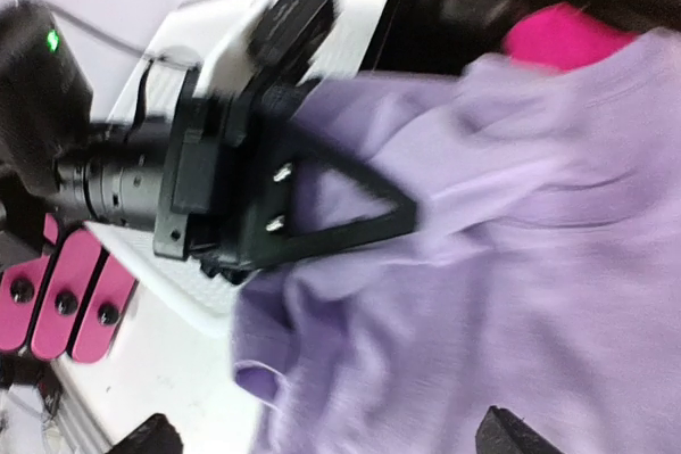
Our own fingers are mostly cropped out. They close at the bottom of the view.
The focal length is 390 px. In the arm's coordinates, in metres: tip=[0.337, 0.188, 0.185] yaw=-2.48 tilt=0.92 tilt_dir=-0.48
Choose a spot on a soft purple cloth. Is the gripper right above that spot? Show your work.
Soft purple cloth: pixel (539, 297)
Spot straight below the gripper: (417, 410)
Error right in the picture ≈ 0.058 m
Error up in the picture ≈ 0.046 m
Picture right, in the arm's axes = (cos(yaw), sin(yaw)) = (cos(-2.48), sin(-2.48)) = (-0.789, -0.614)
Picture up, in the arm's axes = (-sin(yaw), cos(yaw)) = (0.614, -0.789)
Move = error right × picture right + error up × picture up = 0.058 × (-0.789, -0.614) + 0.046 × (0.614, -0.789) = (-0.018, -0.072) m
Goal = tip + move = (0.337, 0.188) + (-0.018, -0.072) = (0.319, 0.116) m
Distance to move = √((-0.018)² + (-0.072)²) = 0.074 m
Lined up (within 0.02 m)? 0.074 ≥ 0.02, so no
